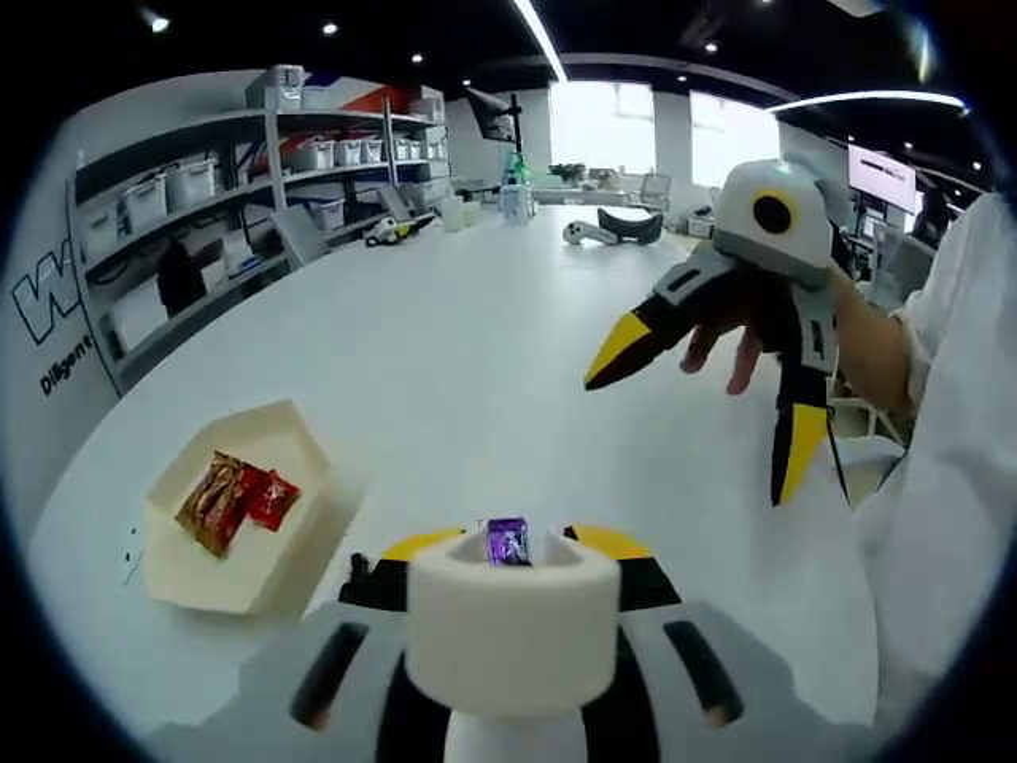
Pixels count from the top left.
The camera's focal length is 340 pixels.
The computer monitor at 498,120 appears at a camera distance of 150.6 centimeters.
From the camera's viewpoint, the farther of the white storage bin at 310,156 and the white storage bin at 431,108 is the white storage bin at 431,108.
